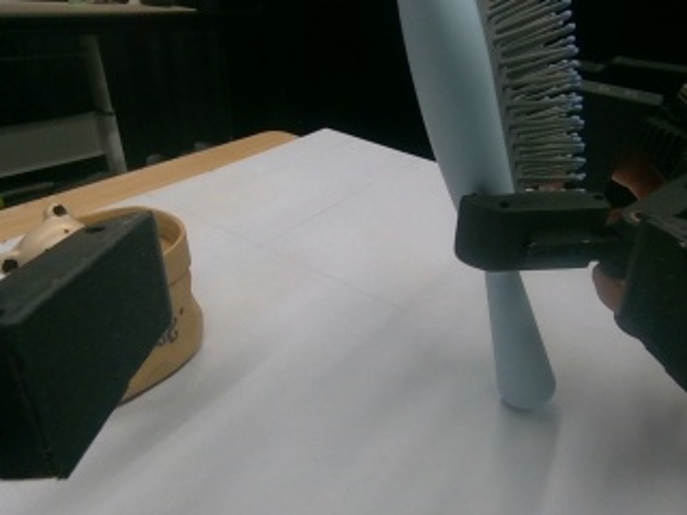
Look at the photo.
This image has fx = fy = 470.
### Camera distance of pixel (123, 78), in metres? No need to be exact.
2.00

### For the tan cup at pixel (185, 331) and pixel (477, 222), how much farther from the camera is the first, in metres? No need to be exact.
0.13

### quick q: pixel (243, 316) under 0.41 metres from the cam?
yep

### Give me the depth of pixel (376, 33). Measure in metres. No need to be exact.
1.29

